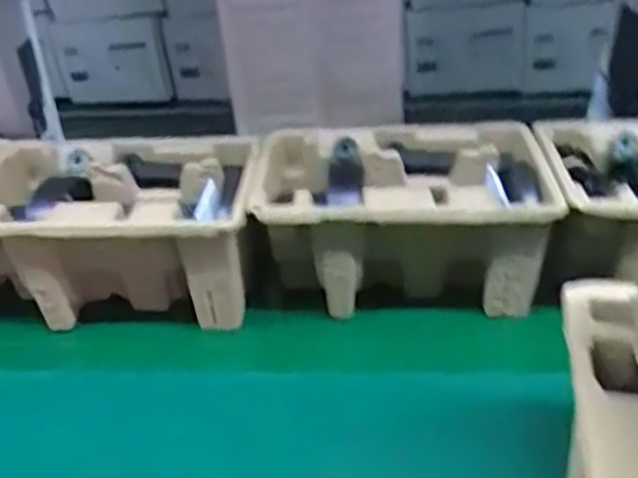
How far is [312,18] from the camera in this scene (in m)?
0.536

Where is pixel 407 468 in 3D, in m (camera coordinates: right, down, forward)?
(0.062, 0.159, 0.460)

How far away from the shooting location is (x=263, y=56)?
21.85 inches

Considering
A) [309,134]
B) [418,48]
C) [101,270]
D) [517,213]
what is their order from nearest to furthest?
[517,213]
[101,270]
[309,134]
[418,48]

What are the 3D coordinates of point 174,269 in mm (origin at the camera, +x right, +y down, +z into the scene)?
(-113, 24, 519)

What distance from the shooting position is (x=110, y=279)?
20.63 inches

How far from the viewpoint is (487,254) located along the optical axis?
0.499 m

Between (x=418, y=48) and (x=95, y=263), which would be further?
(x=418, y=48)

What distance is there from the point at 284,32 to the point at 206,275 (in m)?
0.209

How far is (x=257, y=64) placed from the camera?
562 mm

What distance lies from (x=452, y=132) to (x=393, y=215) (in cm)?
13.3

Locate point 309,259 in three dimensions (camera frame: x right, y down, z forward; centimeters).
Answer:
(-0.7, 1.5, 50.6)

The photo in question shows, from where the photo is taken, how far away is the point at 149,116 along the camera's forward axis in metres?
0.902

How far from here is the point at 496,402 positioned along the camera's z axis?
0.456 meters

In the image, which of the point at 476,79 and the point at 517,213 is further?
the point at 476,79

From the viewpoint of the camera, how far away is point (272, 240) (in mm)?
497

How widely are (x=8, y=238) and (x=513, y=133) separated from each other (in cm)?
40.5

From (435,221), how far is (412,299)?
4.55 inches

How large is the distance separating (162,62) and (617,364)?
78.3cm

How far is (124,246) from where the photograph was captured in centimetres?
48.4

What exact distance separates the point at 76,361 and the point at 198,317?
9.8cm

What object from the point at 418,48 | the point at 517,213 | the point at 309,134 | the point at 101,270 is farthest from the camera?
the point at 418,48
